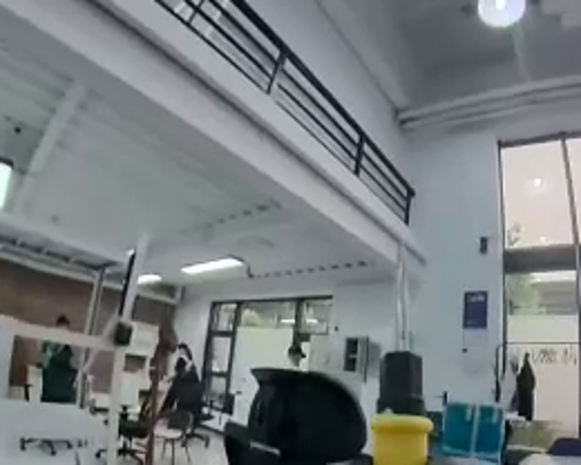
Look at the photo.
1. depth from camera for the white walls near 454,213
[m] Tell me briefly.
Estimated at 4.31 m.
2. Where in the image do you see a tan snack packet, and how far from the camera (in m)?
The camera can't see the tan snack packet from here.
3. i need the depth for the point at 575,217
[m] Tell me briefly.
About 3.31 m.
